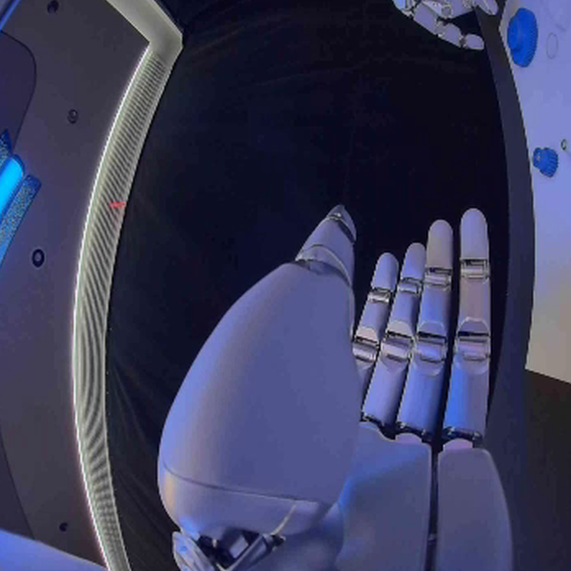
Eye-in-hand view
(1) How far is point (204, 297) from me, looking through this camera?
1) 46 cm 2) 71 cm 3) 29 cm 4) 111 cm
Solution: 2
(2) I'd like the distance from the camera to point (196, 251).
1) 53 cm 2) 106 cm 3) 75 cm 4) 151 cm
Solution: 3
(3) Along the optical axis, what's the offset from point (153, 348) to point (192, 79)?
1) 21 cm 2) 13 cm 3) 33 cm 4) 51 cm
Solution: 2
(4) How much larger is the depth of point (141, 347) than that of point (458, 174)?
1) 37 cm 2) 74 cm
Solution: 1
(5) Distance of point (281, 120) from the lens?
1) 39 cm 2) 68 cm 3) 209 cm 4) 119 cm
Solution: 2
